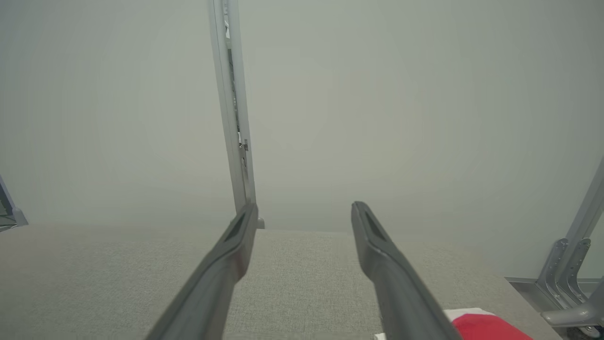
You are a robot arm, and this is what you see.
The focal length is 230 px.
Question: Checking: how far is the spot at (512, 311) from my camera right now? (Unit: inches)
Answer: 11.5 inches

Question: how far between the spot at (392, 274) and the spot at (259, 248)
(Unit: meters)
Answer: 0.368 meters

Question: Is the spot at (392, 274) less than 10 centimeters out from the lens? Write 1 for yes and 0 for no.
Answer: 1

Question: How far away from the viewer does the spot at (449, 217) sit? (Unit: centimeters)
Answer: 70.8 centimeters

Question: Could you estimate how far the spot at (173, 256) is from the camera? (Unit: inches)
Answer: 15.4 inches

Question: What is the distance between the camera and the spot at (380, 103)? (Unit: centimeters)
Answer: 61.6 centimeters

